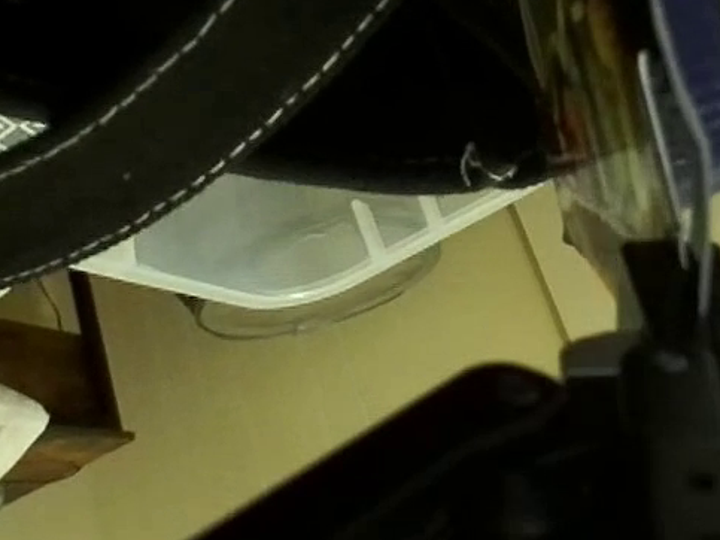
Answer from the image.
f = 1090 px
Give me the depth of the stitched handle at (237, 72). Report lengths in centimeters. It's 21.9 cm away.
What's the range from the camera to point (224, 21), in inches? Close to 8.4 in.
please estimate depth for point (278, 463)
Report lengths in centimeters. Point (278, 463) sits about 195.8 cm away.
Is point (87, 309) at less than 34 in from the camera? no
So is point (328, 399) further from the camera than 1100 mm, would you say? yes
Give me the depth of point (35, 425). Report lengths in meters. 1.143 m or so.
